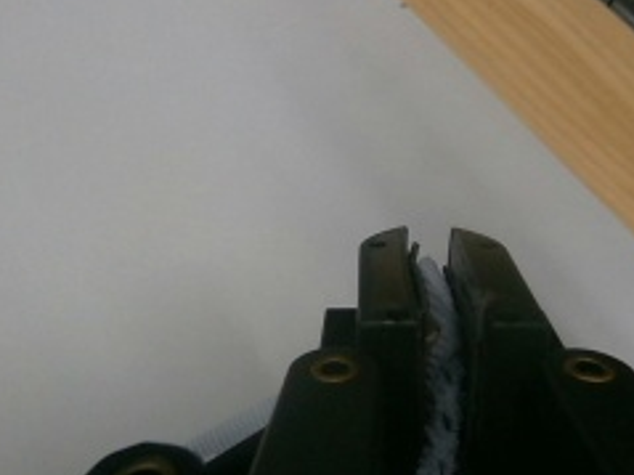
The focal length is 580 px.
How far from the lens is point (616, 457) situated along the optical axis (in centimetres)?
5.5

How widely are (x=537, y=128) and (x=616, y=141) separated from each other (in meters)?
0.036

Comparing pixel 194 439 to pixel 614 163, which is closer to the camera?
pixel 194 439

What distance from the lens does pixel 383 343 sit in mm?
79

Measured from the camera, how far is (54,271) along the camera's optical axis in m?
0.207

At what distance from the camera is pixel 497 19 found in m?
0.274

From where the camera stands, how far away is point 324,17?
0.820 ft

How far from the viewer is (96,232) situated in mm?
213

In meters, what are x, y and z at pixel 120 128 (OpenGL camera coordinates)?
(-0.075, 0.042, -0.230)

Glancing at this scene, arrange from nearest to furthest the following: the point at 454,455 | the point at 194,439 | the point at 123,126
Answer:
the point at 454,455 < the point at 194,439 < the point at 123,126

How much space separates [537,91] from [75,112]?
0.644 feet

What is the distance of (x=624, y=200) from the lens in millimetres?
235

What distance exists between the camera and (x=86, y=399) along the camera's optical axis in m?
0.190

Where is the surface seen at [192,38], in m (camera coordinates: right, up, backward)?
(-0.051, 0.083, -0.246)

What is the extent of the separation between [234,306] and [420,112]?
10.6 centimetres

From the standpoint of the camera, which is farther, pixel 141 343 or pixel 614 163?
pixel 614 163

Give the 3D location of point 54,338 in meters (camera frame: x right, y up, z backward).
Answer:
(-0.086, -0.033, -0.198)

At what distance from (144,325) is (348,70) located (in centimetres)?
12.8

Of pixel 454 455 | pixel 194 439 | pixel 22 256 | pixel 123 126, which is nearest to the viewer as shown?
pixel 454 455

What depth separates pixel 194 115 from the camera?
23.2 cm

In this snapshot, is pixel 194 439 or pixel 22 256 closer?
pixel 194 439

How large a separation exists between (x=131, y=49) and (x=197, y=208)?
7.9cm

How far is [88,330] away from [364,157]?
0.115m
